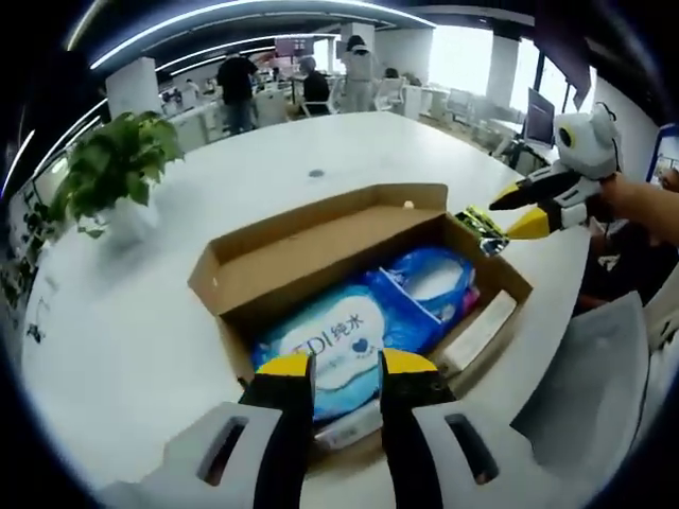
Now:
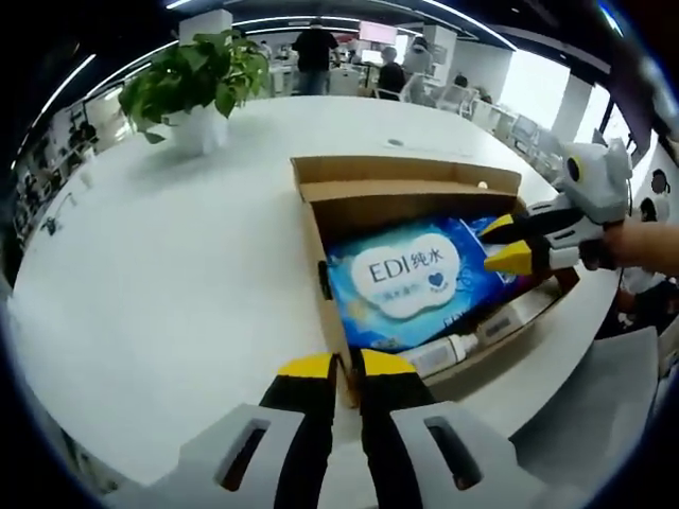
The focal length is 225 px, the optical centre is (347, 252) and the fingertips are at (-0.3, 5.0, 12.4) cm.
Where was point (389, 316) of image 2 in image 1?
[324, 389]
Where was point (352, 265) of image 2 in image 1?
[280, 349]
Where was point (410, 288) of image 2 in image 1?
[336, 361]
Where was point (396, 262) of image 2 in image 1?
[318, 339]
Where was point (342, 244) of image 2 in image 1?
[266, 331]
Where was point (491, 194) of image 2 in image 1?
[412, 226]
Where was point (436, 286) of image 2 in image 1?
[362, 353]
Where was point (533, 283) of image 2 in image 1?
[482, 304]
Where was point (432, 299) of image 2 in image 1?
[360, 365]
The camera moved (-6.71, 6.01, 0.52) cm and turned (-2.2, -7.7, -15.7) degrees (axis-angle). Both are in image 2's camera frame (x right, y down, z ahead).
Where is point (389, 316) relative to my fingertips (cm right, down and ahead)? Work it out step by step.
Same point in image 1: (324, 389)
Lens distortion: too large to triangulate
Depth by eye ≈ 18.6 cm
Right of the camera ≈ 3.6 cm
Down from the camera ≈ 5.5 cm
From the fingertips = (right, down, depth) - fingertips = (3.6, 5.5, 18.6) - (-0.3, 5.0, 12.4) = (3.9, 0.5, 6.2) cm
Between the fingers? no
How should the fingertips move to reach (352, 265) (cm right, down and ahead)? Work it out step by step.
Same point in image 1: (280, 349)
Lens distortion: too large to triangulate
Depth by eye ≈ 20.9 cm
Right of the camera = (x - centre x) · depth / focal length = (352 - 347) · 20.9 / 225 = 0.5 cm
Down from the camera = (y - centre y) · depth / focal length = (265 - 252) · 20.9 / 225 = 1.2 cm
From the fingertips = (right, down, depth) - fingertips = (0.5, 1.2, 20.9) - (-0.3, 5.0, 12.4) = (0.8, -3.8, 8.5) cm
Between the fingers? no
